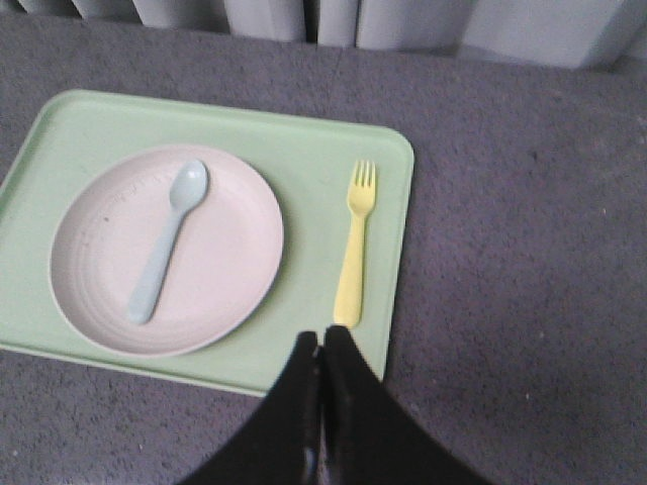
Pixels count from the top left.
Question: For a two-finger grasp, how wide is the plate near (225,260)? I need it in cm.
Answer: 19.4 centimetres

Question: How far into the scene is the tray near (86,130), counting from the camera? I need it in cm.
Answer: 50.2 centimetres

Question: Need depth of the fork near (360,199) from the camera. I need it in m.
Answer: 0.452 metres

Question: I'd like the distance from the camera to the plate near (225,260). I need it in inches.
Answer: 17.1 inches

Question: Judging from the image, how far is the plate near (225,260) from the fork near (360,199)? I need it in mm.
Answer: 132 millimetres

